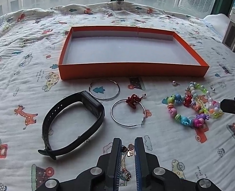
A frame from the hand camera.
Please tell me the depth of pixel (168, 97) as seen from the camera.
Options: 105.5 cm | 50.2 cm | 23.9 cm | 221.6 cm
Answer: 23.9 cm
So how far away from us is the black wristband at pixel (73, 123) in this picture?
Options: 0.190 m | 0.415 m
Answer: 0.190 m
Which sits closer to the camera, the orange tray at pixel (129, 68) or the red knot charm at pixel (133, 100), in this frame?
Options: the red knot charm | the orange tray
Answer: the red knot charm
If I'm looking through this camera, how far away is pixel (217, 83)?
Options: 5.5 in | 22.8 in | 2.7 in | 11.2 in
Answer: 11.2 in
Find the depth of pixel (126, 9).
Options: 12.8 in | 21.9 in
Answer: 21.9 in
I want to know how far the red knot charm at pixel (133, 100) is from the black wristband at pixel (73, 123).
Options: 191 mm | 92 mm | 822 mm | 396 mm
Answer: 92 mm
